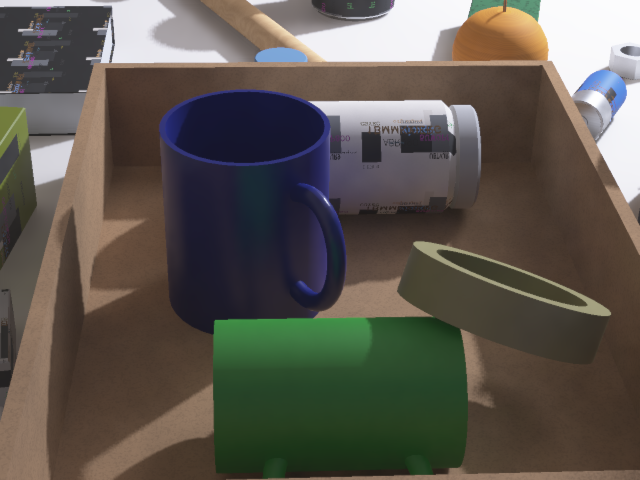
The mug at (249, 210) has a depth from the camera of 61.5 cm.
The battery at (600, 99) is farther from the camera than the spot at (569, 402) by 24.2 cm.
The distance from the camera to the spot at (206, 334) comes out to 66.0 cm.
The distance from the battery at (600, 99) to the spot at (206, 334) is 35.9 cm.
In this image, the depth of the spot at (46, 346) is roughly 55.1 cm.
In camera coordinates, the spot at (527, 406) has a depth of 61.3 cm.
